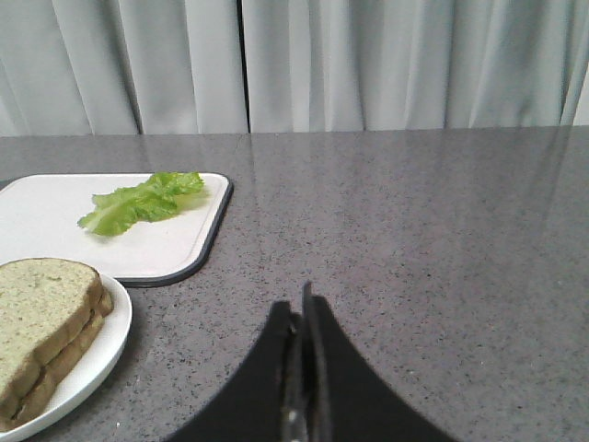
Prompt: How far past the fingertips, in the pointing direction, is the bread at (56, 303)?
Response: About 0.202 meters.

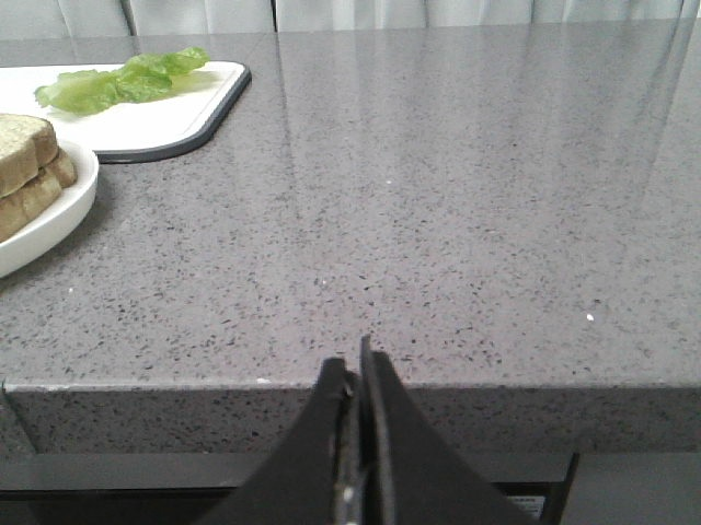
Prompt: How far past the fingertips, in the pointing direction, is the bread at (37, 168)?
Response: About 0.200 meters.

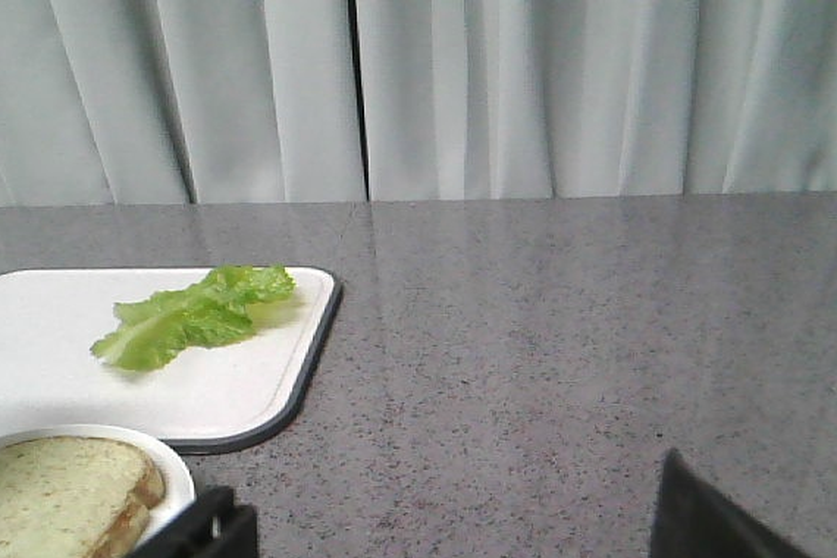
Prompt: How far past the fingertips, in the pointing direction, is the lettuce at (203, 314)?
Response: About 0.402 meters.

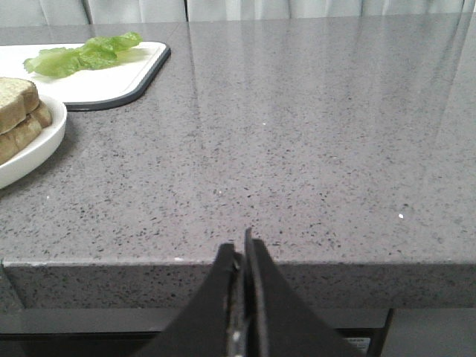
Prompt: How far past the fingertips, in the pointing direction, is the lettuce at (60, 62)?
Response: About 0.360 meters.

